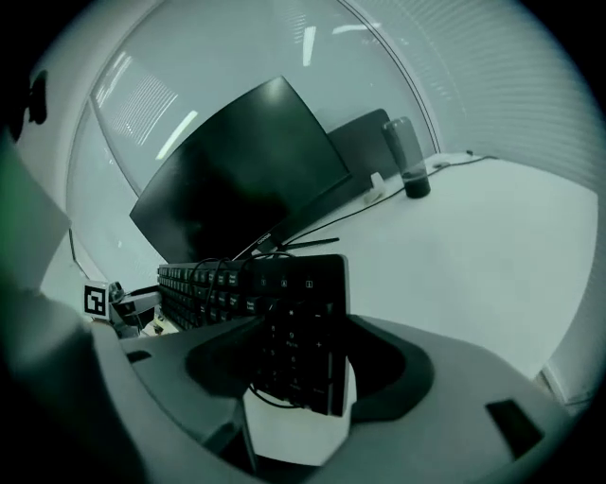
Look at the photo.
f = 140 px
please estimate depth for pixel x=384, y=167 roughly 0.438 m
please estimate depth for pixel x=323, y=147 roughly 0.340 m
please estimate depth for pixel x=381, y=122 roughly 0.359 m
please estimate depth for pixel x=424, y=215 roughly 0.253 m
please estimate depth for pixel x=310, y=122 roughly 0.310 m
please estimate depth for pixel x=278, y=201 roughly 0.366 m
